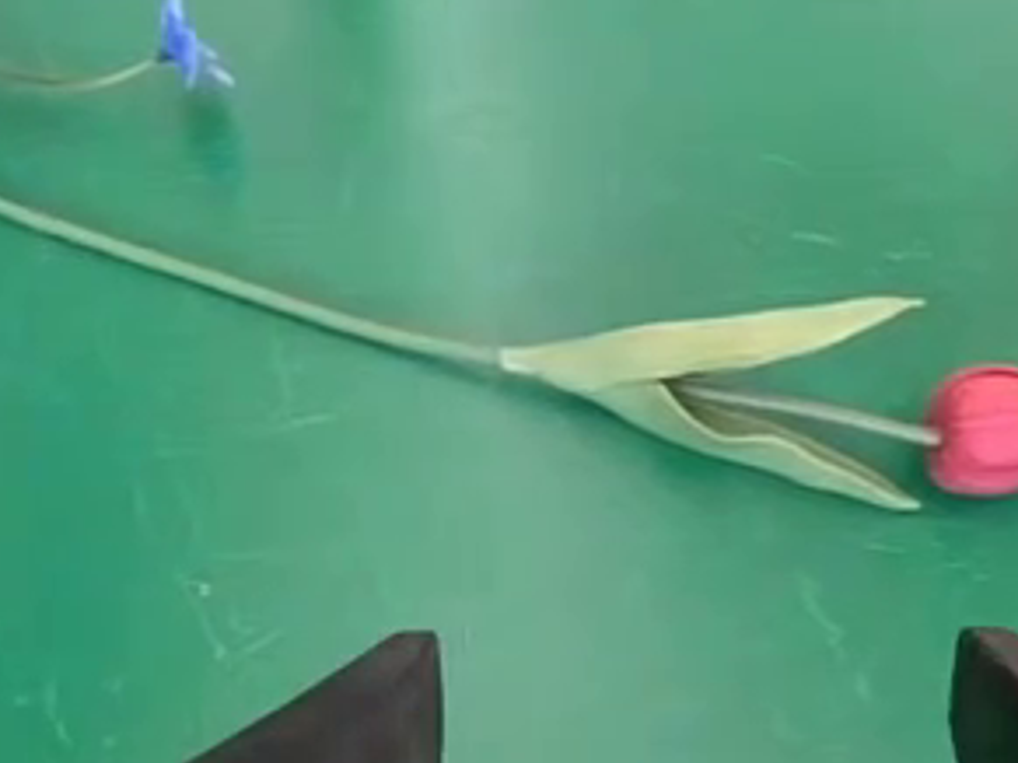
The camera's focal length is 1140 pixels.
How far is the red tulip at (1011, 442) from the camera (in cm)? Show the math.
True span: about 3.2 cm
Opposite edges: (1011, 369), (1011, 491)
Span in the image = 491 - 369 = 122 px
Distance from the camera = focal length * true span / span in the image = 1140 * 3.2 / 122 = 29.9 cm
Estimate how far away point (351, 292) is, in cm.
32.0
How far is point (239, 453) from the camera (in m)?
0.292
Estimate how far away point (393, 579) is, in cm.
28.2
